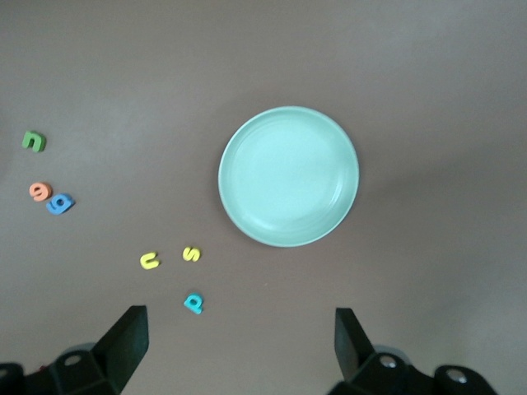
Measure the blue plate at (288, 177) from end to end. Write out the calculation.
Physical size ≈ 20.0 cm
Opposite edges: (257, 240), (320, 112)
Apparent size = √((320 − 257)² + (240 − 112)²) = 143 px
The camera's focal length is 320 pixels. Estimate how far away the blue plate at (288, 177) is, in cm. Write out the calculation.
Depth = focal length × physical size / apparent size = 320 × 20.0 / 143 = 44.8 cm
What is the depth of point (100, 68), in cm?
43.0
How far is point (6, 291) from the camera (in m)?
0.493
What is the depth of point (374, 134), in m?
0.466
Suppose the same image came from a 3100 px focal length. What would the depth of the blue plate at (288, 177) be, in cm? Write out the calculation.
Depth = focal length × physical size / apparent size = 3100 × 20.0 / 143 = 433.6 cm
